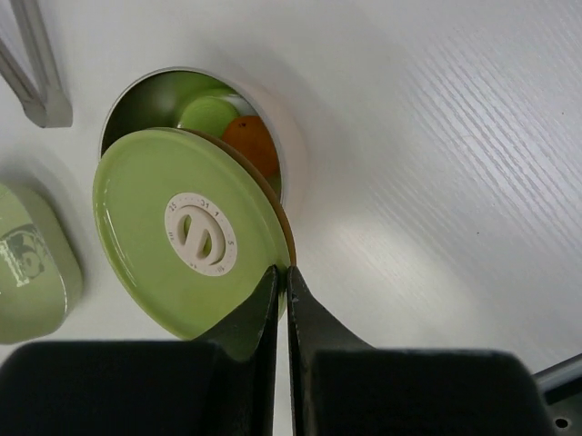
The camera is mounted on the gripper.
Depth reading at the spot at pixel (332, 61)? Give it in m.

I'd estimate 0.217 metres.

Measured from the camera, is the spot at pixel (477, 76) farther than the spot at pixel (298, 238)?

Nope

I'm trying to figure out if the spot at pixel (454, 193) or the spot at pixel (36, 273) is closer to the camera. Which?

Going with the spot at pixel (454, 193).

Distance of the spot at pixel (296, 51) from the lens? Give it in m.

It's roughly 0.221 metres from the lens.

